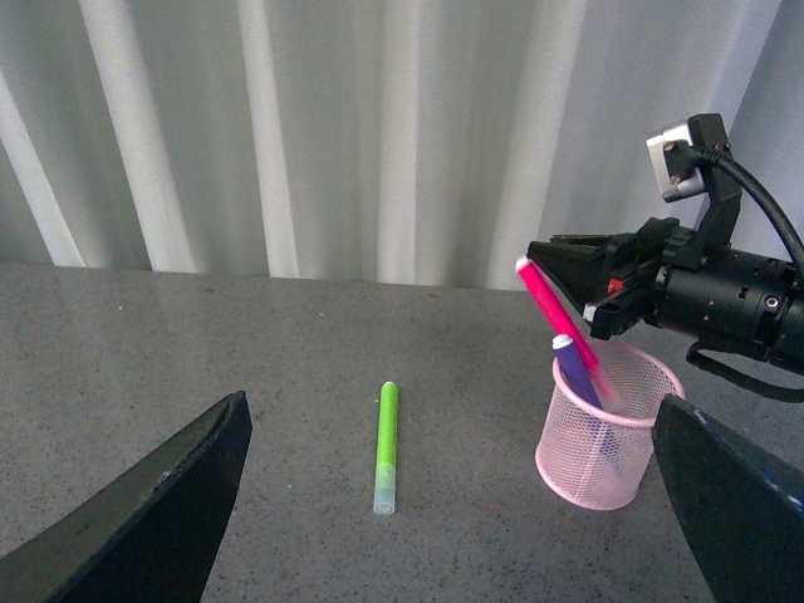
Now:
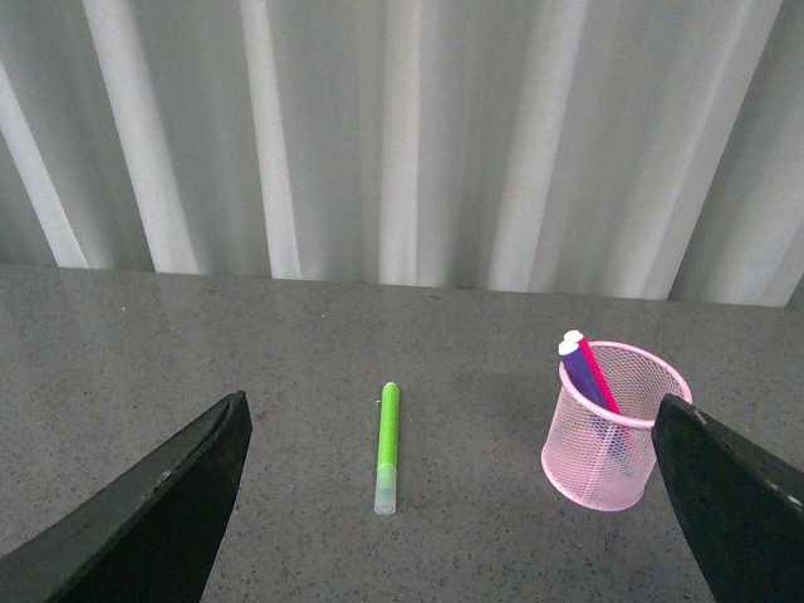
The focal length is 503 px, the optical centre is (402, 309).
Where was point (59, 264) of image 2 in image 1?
[56, 263]
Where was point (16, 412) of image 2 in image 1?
[12, 412]
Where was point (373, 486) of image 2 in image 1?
[372, 486]
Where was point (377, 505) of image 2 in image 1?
[376, 505]
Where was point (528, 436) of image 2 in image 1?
[527, 435]
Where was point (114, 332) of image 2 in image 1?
[111, 331]
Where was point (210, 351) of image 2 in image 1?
[208, 350]
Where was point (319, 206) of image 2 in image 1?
[317, 205]
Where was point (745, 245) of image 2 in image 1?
[744, 244]
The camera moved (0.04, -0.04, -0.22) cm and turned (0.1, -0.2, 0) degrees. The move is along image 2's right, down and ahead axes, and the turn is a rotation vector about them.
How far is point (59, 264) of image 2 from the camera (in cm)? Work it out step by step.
Match in image 1: (56, 263)
Lens distortion: small
With the camera's turn undone = (56, 263) rotated by (-0.1, 0.2, 0) degrees = (59, 264)
Disparity in x = 59 - 59 = 0 px, too small to triangulate
Estimated depth ~ 66.9 cm
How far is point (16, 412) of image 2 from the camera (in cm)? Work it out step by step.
Match in image 1: (12, 412)
Lens distortion: small
With the camera's turn undone = (12, 412) rotated by (-0.1, 0.2, 0) degrees = (15, 413)
Disparity in x = 15 - 16 = -1 px, too small to triangulate
Estimated depth ~ 44.2 cm
